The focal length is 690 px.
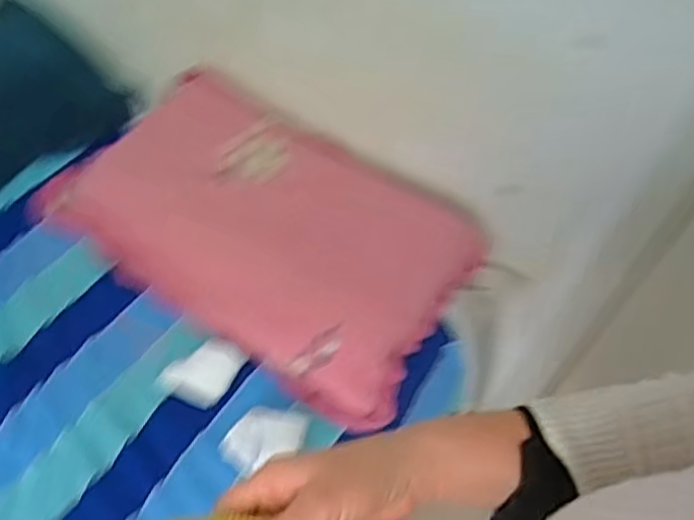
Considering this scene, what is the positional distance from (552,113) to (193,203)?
657 millimetres

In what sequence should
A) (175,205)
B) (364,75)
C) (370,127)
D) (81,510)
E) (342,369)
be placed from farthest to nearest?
(370,127), (364,75), (175,205), (342,369), (81,510)

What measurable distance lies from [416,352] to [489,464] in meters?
0.681

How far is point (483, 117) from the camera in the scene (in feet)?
4.427

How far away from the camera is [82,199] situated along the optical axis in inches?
44.91

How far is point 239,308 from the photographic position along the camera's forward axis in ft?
3.446

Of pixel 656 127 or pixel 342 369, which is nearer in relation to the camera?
pixel 342 369

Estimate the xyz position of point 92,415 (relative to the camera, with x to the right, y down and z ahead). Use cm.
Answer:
(-36.7, 22.5, 94.1)

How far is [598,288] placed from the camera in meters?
1.284

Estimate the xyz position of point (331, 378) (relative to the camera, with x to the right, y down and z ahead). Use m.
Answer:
(-0.025, 0.176, 1.008)

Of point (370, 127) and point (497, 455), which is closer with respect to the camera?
point (497, 455)

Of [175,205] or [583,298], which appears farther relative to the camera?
[583,298]

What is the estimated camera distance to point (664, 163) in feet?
4.830

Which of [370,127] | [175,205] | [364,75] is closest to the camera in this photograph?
[175,205]

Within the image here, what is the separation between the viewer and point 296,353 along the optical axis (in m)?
1.047

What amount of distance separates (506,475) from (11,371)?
777mm

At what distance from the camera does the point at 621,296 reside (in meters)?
1.295

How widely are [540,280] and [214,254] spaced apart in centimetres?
59.5

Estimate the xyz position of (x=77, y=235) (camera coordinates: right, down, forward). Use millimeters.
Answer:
(-456, -41, 1120)

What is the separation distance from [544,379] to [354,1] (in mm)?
749

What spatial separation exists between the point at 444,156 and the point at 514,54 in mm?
312

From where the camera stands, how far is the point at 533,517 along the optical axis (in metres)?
0.441

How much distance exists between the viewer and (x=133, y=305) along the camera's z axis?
41.33 inches
